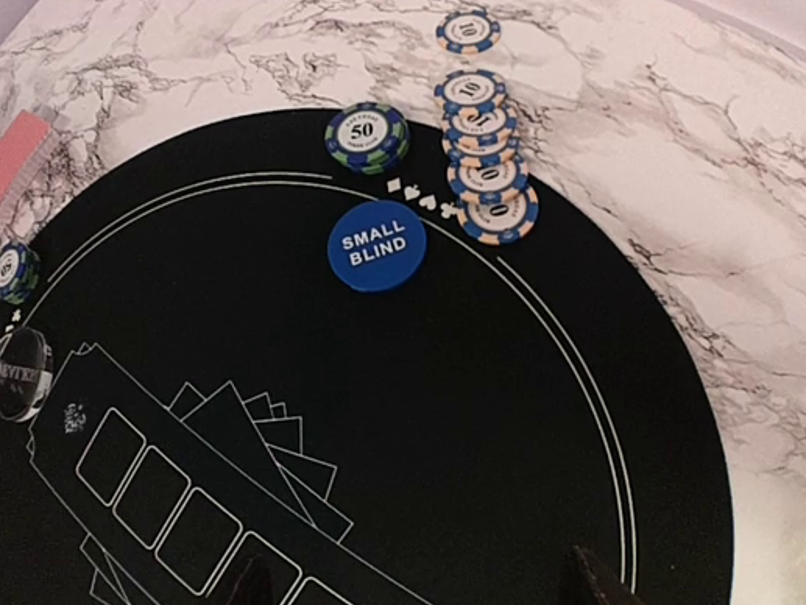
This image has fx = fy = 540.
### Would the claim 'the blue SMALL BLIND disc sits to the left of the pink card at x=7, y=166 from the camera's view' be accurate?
no

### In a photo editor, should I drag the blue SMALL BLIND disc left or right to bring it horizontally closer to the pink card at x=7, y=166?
left

